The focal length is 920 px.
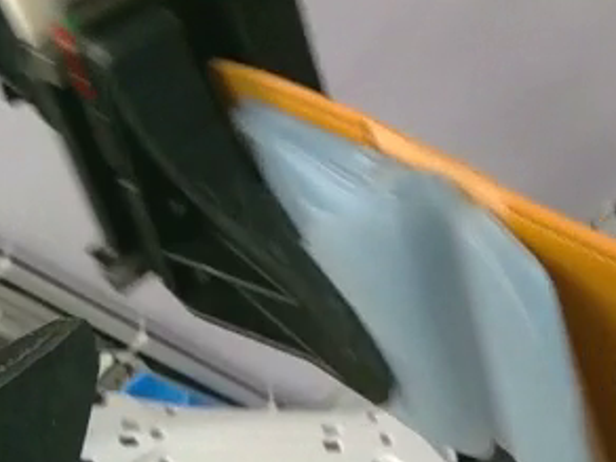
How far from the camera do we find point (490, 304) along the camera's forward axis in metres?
0.19

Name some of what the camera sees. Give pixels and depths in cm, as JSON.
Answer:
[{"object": "blue pockets", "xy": [477, 287], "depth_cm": 19.3}]

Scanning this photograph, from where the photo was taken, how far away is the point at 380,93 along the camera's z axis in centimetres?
71.8

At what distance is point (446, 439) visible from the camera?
0.24 meters

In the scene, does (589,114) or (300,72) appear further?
(589,114)

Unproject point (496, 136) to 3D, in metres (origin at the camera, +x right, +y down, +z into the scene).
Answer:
(0.158, -0.079, 0.748)

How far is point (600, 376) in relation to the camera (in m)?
0.18

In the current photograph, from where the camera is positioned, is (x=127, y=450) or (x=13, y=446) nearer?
(x=13, y=446)

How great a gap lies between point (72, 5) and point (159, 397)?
632mm

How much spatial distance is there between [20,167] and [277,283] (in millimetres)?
514

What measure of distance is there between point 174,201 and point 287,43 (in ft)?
0.18

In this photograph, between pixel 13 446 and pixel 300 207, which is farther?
pixel 300 207

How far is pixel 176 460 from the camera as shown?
0.46m

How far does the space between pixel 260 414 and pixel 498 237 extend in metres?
0.33

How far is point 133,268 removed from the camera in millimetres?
284

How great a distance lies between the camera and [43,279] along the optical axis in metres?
0.77

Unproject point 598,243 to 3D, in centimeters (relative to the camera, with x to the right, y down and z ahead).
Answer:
(5.6, 0.2, 17.3)

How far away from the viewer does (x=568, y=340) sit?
7.15 inches
